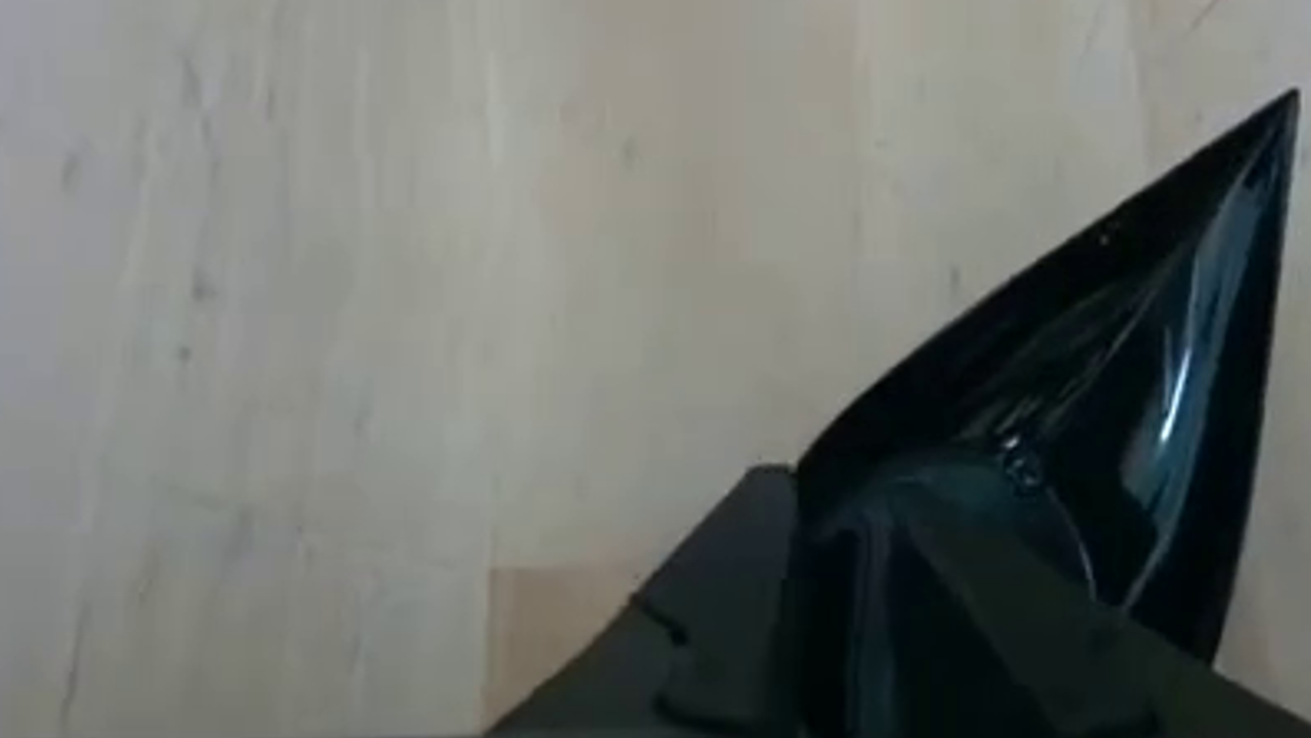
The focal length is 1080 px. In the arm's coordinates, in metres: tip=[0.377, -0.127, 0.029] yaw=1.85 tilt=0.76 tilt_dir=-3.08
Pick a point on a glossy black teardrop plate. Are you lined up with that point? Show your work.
Glossy black teardrop plate: at (1110, 395)
Where the gripper would land if lowered vertically: (853, 524)
Gap right in the picture ≈ 0.025 m
Gap up in the picture ≈ 0.012 m
Picture right, in the arm's axes = (cos(yaw), sin(yaw)) = (cos(1.85), sin(1.85)) = (-0.276, 0.961)
Picture up, in the arm's axes = (-sin(yaw), cos(yaw)) = (-0.961, -0.276)
Move = gap right × picture right + gap up × picture up = 0.025 × (-0.276, 0.961) + 0.012 × (-0.961, -0.276) = (-0.018, 0.021) m
Goal = tip + move = (0.377, -0.127) + (-0.018, 0.021) = (0.359, -0.106) m
Length of the move = √((-0.018)² + 0.021²) = 0.028 m
Lined up (within 0.02 m)? 0.028 ≥ 0.02, so no
